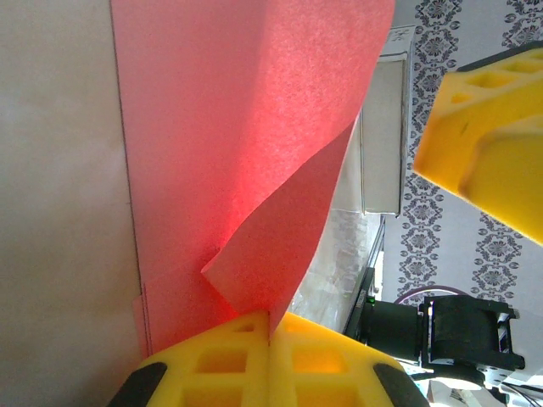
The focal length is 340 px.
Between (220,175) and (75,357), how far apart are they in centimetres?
5.6

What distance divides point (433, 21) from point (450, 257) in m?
0.427

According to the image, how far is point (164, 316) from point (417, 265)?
684mm

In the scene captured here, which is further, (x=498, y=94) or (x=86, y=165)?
(x=498, y=94)

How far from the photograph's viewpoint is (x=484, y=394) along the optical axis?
325 mm

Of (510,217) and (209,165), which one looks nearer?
(510,217)

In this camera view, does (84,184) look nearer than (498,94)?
Yes

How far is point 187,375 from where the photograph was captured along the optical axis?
6.1cm

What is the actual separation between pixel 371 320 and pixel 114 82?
1.248ft

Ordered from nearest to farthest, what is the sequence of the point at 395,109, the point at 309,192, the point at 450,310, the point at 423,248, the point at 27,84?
the point at 27,84, the point at 309,192, the point at 395,109, the point at 450,310, the point at 423,248

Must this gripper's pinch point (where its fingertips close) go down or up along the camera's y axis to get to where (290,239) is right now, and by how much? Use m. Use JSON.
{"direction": "up", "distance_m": 0.026}

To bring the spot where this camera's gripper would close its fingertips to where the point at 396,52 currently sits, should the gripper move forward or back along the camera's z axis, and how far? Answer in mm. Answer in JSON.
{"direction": "forward", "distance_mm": 222}

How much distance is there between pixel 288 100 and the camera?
0.102 metres

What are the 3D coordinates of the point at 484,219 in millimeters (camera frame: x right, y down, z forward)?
(399, 23, 602)

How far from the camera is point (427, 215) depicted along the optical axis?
64.1cm

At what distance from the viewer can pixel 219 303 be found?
0.103 meters

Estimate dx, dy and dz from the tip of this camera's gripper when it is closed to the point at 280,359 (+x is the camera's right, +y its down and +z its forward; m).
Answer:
(0.002, -0.004, -0.028)

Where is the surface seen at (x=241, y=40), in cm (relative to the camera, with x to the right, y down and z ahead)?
(-0.7, -4.9, 9.7)

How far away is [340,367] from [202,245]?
0.157 feet

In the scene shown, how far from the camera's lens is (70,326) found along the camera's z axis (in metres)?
0.060

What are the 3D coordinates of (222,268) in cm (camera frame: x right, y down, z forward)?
(-1.1, 1.6, 8.8)

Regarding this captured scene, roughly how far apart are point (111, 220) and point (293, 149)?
0.058 metres

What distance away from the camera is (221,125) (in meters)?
0.095

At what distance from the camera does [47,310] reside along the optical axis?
0.056 meters

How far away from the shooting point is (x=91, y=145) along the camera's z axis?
6.1 centimetres

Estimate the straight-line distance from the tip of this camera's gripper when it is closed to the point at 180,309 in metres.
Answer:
0.025

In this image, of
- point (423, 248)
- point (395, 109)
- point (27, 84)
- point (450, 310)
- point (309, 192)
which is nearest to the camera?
point (27, 84)
